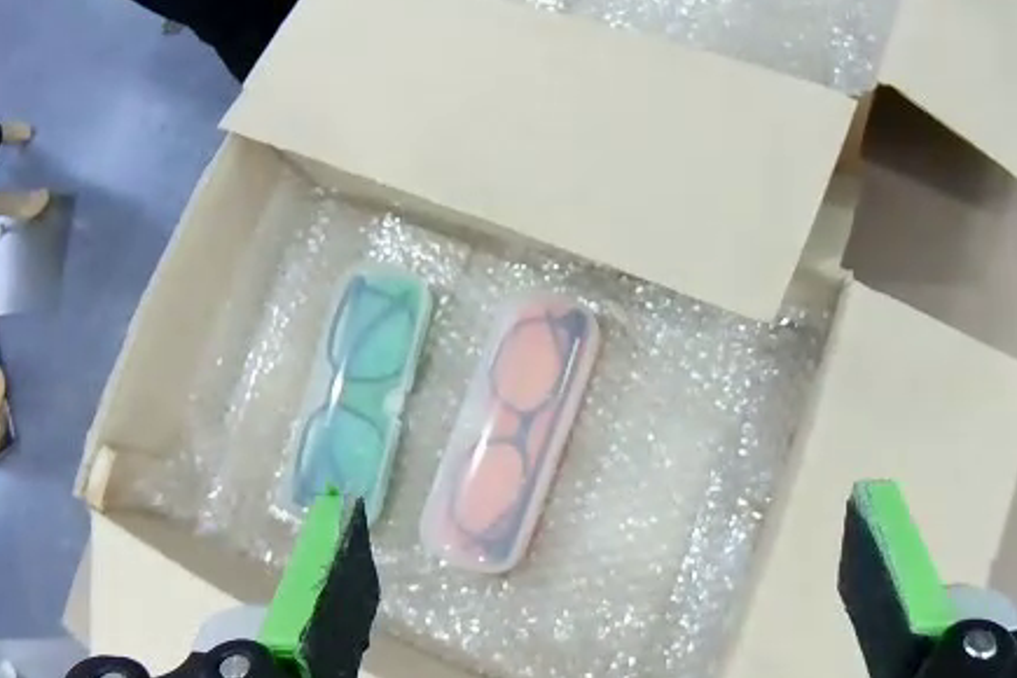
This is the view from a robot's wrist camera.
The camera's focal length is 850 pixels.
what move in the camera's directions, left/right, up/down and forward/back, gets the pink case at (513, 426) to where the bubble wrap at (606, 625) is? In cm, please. right: 5.4, then down: 10.6, then back: 4.6
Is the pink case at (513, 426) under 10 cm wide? Yes.
